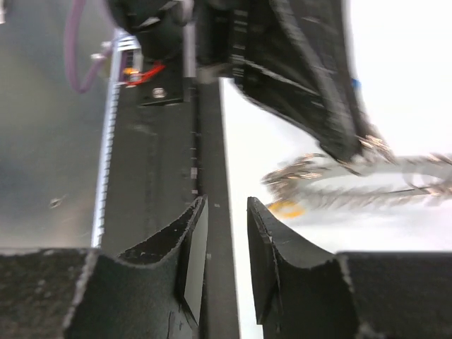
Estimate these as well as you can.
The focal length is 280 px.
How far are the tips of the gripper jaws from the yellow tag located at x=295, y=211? 18.3 cm
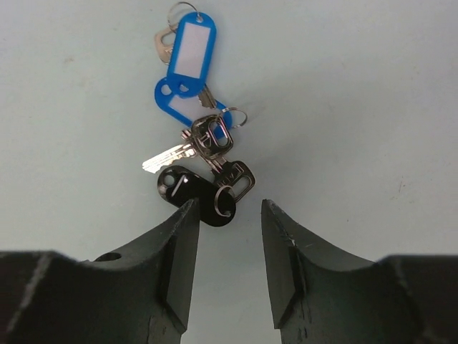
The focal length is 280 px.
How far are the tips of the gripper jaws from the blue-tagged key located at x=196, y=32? 9.9 cm
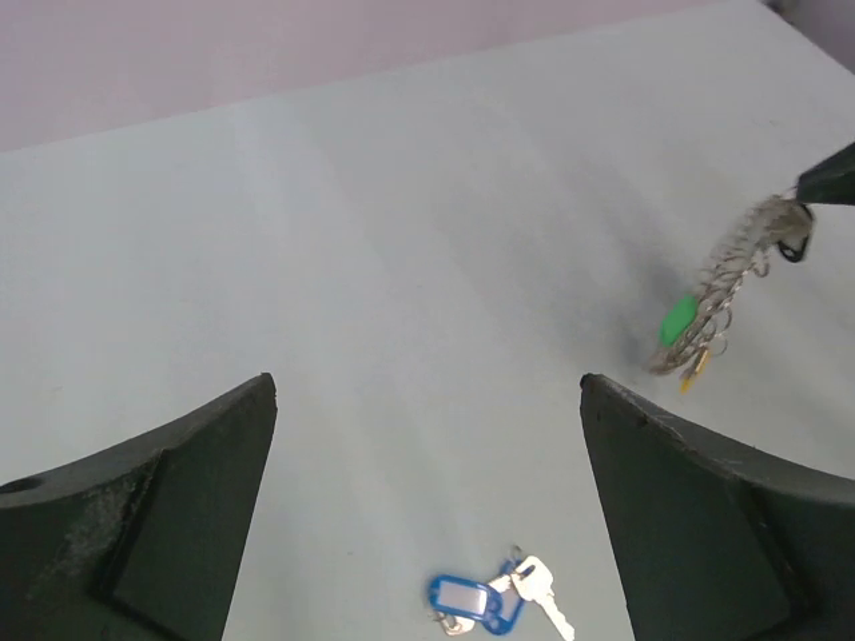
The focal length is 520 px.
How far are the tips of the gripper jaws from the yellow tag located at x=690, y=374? 35.0 cm
